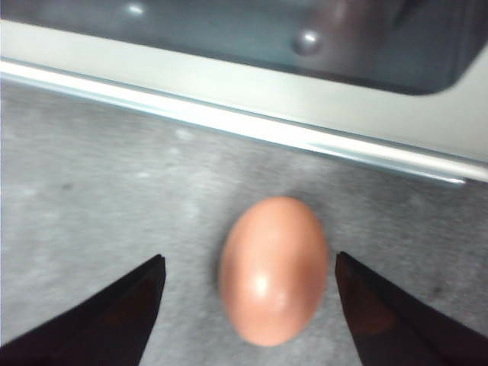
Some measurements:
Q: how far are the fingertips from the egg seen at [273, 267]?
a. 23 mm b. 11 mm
b. 11 mm
